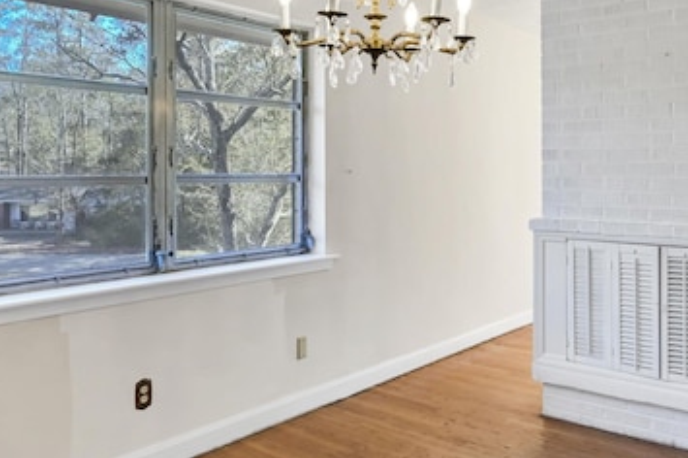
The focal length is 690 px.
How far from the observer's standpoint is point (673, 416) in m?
3.33

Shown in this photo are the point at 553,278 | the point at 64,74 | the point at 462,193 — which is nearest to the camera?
the point at 64,74

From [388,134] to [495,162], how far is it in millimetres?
1397

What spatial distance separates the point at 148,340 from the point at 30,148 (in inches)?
37.8

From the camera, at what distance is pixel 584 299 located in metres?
3.53

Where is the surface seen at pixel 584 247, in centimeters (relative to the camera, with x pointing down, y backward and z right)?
(9, -351, 124)

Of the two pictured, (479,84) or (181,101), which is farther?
(479,84)

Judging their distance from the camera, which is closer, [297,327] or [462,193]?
[297,327]

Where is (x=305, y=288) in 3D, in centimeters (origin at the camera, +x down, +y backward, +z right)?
(31, -380, -21)

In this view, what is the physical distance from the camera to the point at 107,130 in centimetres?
302

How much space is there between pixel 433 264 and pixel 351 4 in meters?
1.84

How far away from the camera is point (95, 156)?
9.80ft

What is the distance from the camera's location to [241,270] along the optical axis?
11.3ft

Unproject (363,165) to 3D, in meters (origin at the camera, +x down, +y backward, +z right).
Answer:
(-0.38, -4.09, 0.12)

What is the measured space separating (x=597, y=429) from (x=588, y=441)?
0.17 meters

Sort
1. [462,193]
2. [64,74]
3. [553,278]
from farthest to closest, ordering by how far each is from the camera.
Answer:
[462,193], [553,278], [64,74]

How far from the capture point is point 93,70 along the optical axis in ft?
9.67

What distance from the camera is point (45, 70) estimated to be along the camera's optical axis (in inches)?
110

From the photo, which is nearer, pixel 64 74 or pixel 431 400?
pixel 64 74

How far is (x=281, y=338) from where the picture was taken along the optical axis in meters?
3.69

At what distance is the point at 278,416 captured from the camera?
3.67m

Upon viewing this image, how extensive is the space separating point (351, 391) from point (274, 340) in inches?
27.6

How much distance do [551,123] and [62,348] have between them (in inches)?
102
